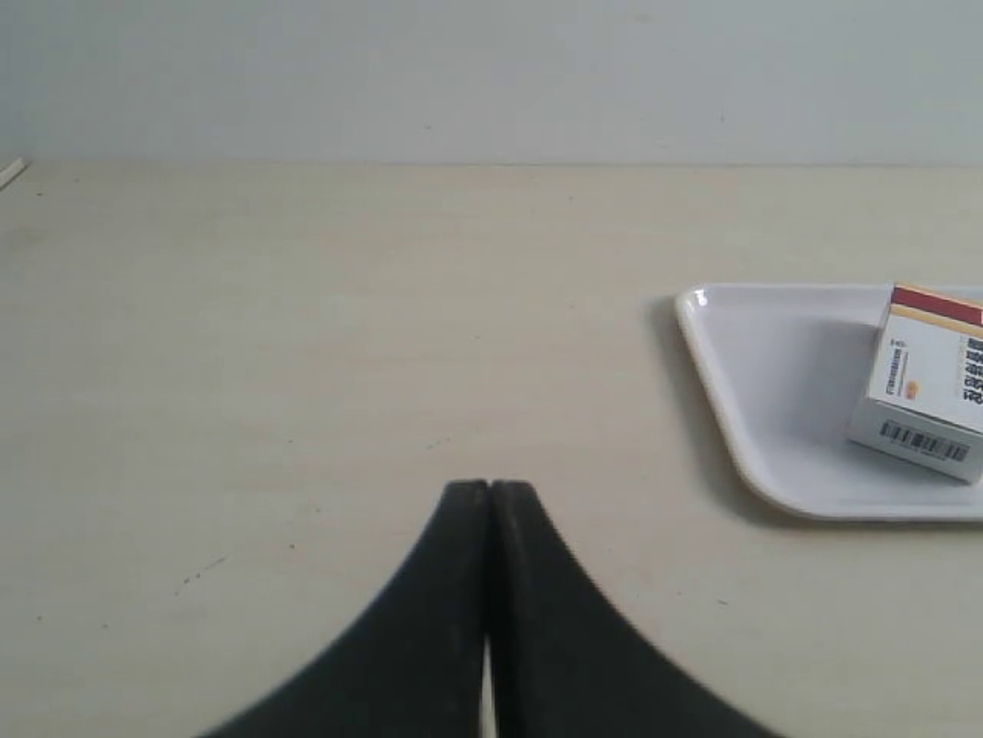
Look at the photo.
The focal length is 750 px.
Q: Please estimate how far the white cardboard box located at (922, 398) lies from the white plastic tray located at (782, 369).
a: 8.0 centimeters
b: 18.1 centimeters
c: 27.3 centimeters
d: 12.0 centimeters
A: a: 8.0 centimeters
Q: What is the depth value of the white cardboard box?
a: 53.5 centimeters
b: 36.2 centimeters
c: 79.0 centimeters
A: b: 36.2 centimeters
